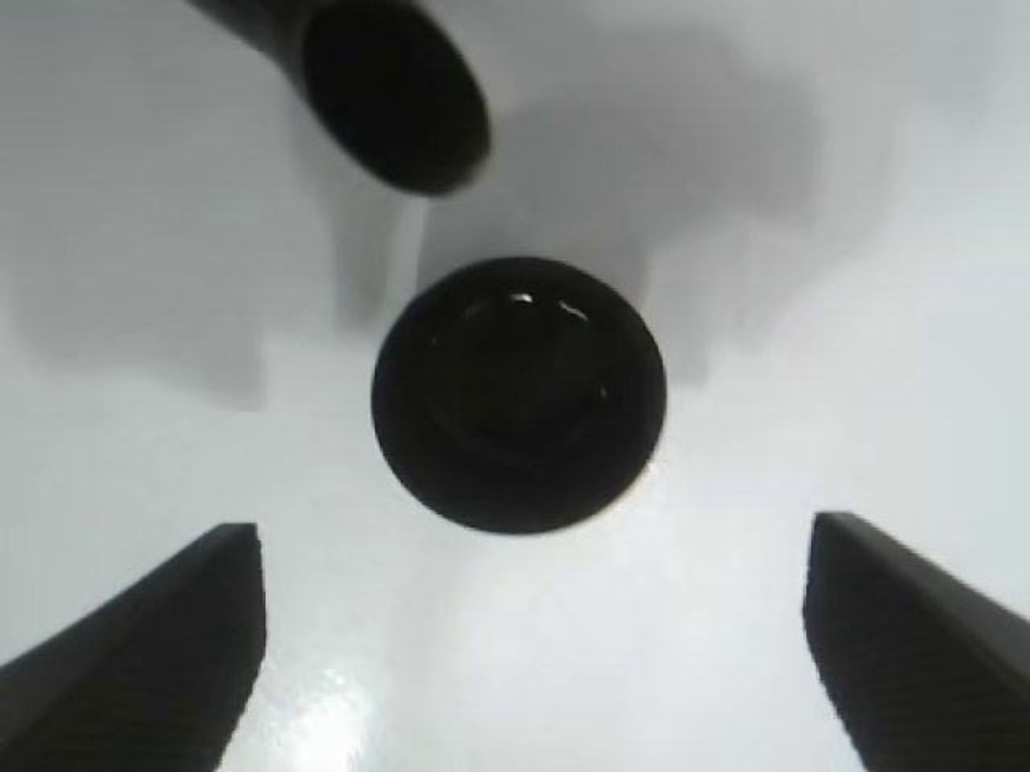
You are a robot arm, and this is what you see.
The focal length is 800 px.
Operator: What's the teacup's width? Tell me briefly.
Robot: 5.9 centimeters wide.
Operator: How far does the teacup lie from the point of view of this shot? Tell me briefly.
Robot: Around 16.6 centimeters.
